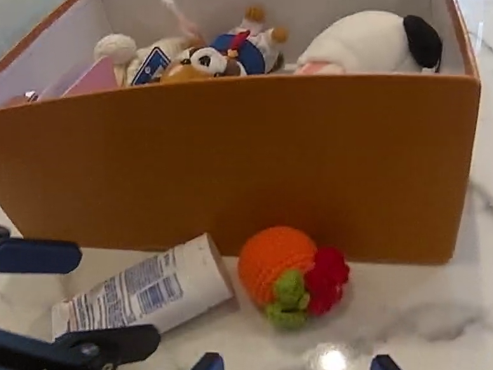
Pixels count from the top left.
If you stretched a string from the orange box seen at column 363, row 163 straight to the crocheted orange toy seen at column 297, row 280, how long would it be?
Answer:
approx. 6.2 cm
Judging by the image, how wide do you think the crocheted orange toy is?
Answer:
approx. 5.3 cm
